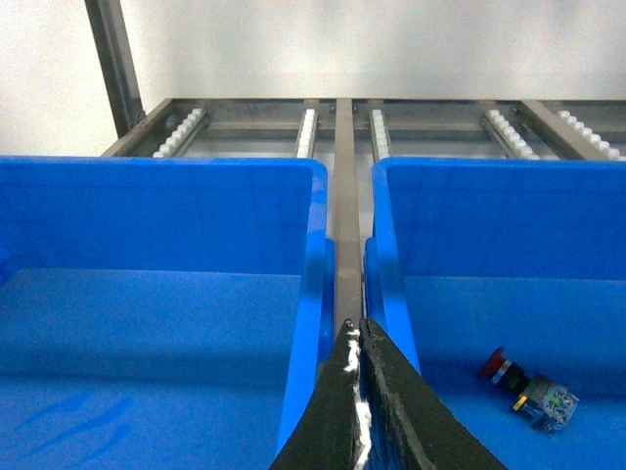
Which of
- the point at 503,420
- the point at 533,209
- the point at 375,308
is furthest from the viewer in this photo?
the point at 533,209

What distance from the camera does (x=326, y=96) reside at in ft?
3.231

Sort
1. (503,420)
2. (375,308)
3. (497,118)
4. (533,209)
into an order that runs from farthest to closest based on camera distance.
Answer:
(497,118) → (533,209) → (503,420) → (375,308)

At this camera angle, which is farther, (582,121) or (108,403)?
(582,121)

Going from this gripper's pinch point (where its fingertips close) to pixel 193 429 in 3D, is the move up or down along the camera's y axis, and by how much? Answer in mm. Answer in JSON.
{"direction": "down", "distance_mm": 141}

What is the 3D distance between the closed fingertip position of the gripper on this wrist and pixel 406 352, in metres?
0.137

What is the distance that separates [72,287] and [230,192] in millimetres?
245

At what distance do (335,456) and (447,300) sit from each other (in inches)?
16.94

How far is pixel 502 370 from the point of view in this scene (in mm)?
368

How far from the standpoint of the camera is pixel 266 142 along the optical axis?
101.4cm

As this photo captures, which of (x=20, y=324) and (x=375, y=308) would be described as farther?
(x=20, y=324)

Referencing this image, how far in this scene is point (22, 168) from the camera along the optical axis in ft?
1.384

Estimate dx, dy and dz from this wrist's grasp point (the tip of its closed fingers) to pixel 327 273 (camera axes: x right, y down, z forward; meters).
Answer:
(-0.006, -0.003, 0.193)

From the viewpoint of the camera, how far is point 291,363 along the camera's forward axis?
22.2 centimetres

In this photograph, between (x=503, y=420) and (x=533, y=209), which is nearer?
(x=503, y=420)

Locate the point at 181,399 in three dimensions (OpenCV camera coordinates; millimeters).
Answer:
(-136, 146, 381)

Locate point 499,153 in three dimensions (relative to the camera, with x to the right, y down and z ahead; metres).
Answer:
(0.445, -0.239, 1.001)

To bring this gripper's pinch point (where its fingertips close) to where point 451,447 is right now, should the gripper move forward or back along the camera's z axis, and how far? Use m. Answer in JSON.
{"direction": "back", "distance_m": 0.038}

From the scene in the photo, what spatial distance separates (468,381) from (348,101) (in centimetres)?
74.8

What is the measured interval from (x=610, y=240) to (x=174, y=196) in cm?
49.1

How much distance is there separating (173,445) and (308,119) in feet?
2.479

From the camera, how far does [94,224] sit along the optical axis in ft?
1.527

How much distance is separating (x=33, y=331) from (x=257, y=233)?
27.2 centimetres

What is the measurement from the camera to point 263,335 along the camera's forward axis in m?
0.433

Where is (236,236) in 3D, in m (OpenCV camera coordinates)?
(-0.100, -0.013, 0.461)

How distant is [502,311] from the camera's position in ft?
1.493

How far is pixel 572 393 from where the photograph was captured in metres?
0.383
